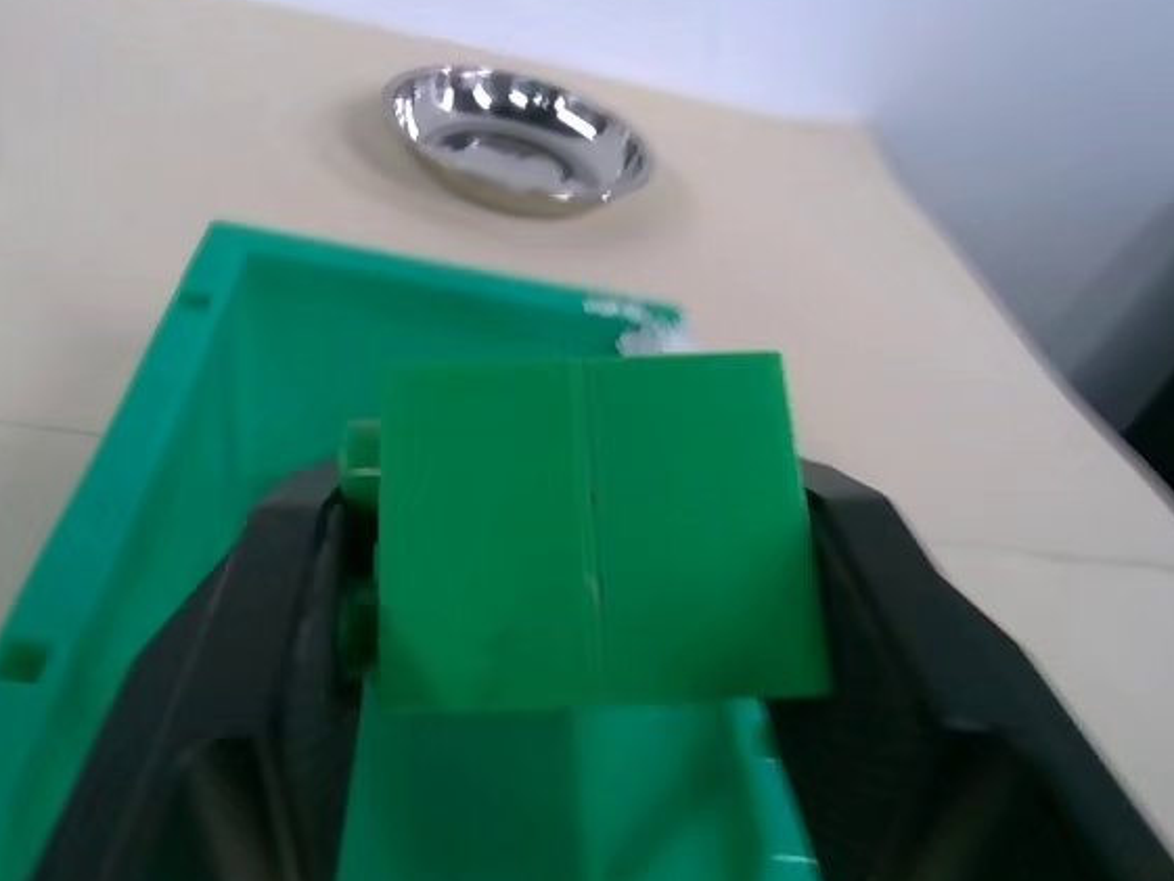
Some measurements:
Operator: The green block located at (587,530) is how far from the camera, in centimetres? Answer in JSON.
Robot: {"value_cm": 7.7}
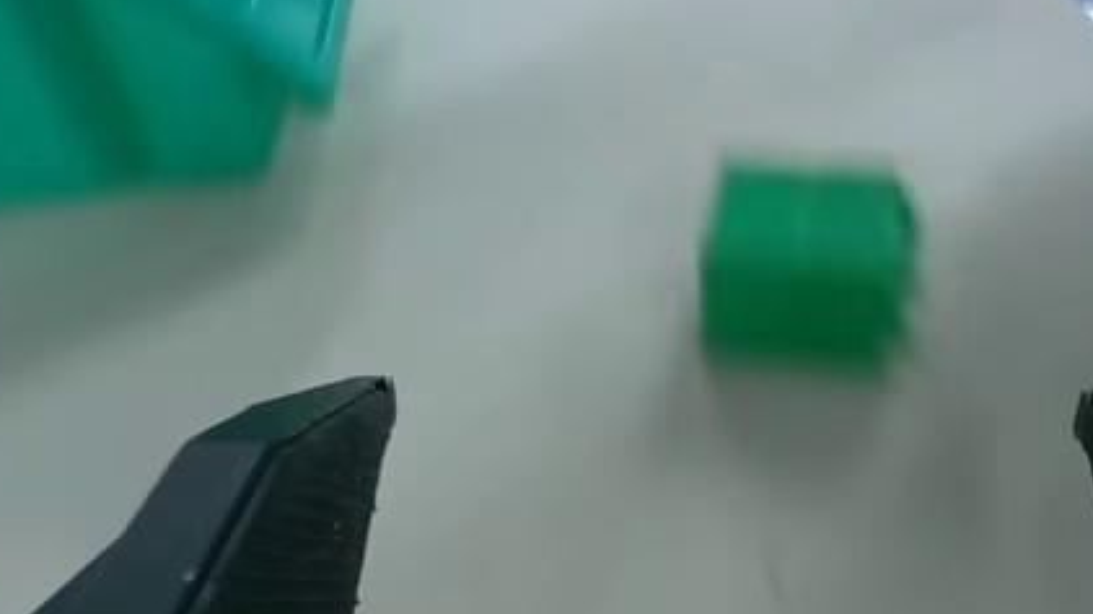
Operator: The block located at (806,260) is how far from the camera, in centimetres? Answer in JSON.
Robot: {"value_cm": 19.5}
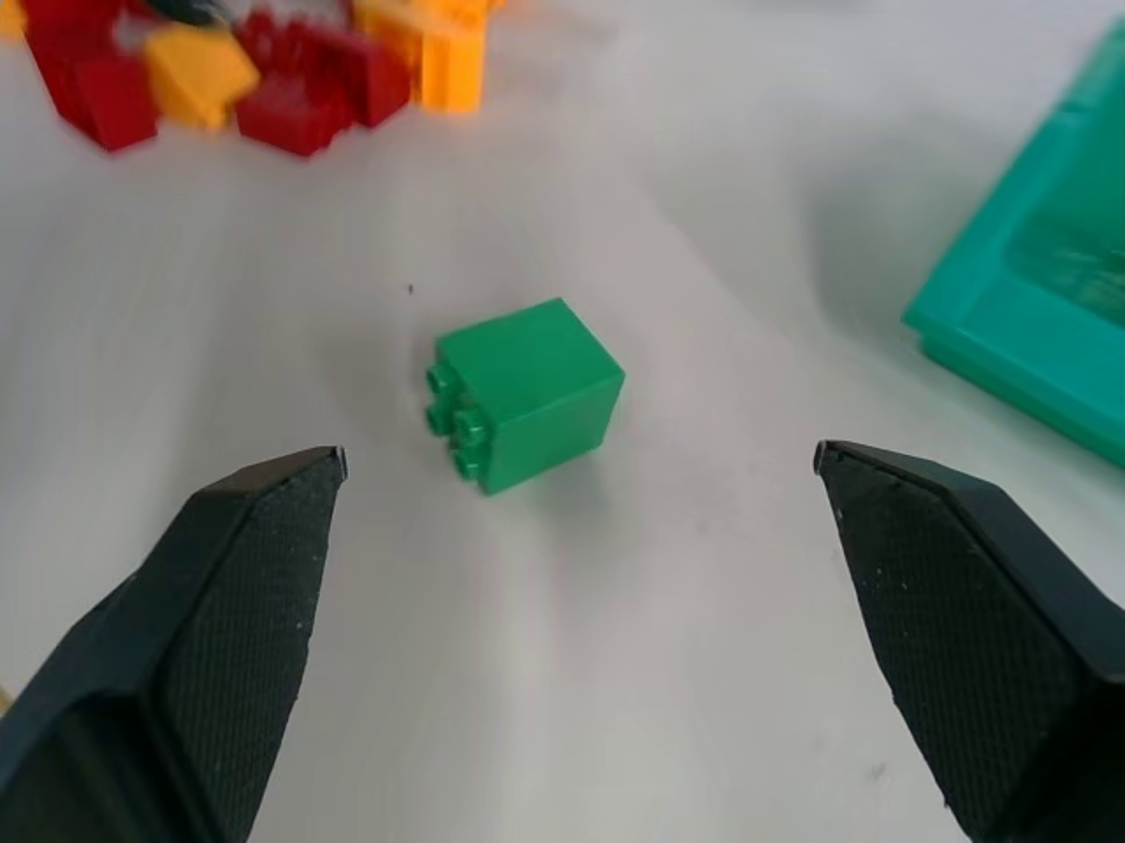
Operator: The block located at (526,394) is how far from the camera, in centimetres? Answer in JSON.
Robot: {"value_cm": 17.2}
